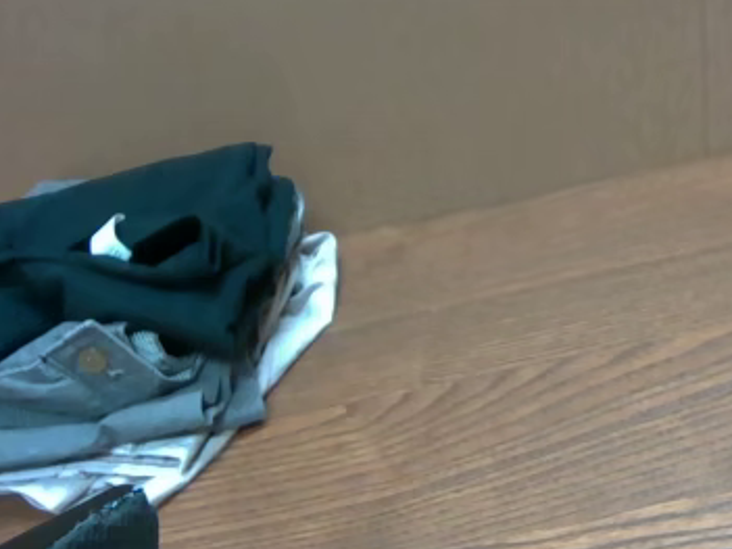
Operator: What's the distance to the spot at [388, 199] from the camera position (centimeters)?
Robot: 61.8 cm
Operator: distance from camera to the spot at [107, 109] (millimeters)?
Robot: 588 mm
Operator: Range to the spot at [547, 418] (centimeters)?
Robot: 35.0 cm
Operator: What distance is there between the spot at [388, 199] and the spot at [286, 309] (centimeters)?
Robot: 17.4 cm
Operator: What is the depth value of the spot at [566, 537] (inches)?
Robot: 11.1 in
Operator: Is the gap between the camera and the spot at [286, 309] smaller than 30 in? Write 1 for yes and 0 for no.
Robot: 1
